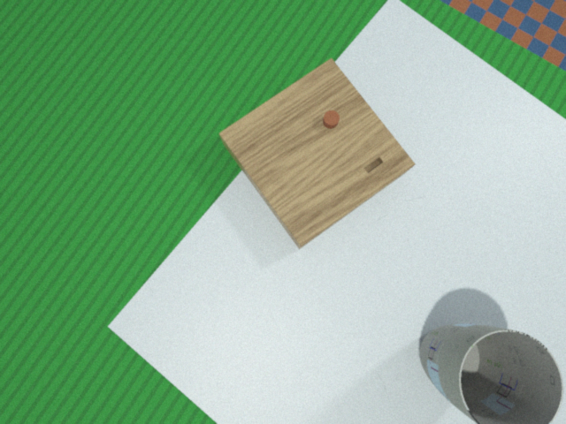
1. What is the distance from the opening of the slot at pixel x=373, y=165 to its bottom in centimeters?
0.9 cm
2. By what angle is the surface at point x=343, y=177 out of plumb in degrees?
90 degrees
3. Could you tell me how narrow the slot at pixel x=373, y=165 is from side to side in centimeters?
0.6 cm
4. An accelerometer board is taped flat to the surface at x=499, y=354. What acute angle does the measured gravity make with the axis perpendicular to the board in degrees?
84 degrees
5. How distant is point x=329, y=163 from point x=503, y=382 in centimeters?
23.5 cm
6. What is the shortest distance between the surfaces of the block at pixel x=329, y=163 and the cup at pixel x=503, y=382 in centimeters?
12.8 cm
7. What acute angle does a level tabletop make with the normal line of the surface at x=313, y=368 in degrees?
90 degrees
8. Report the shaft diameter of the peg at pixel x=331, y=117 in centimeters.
1.5 cm
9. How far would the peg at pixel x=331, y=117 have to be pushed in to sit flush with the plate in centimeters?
0.9 cm
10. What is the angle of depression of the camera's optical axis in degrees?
81 degrees
